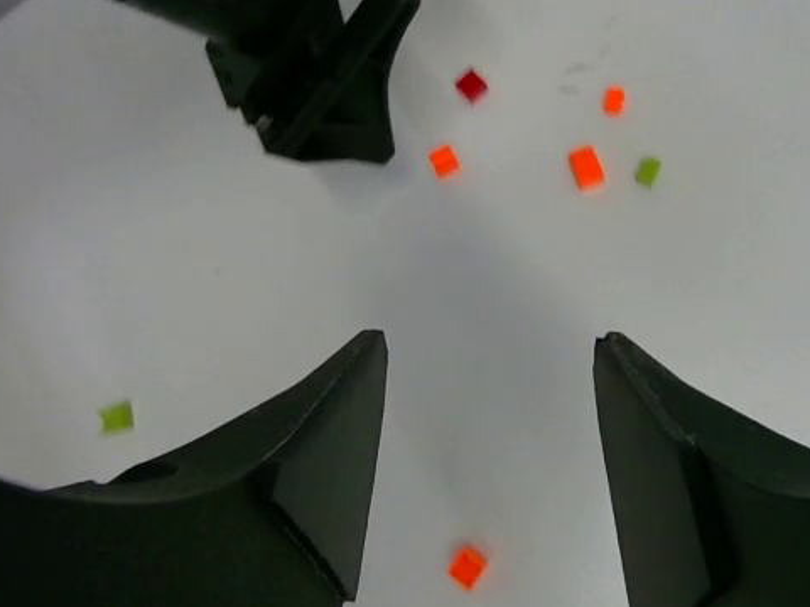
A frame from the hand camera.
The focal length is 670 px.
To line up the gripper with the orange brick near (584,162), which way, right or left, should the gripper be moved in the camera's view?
right
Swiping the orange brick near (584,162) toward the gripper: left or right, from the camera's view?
left
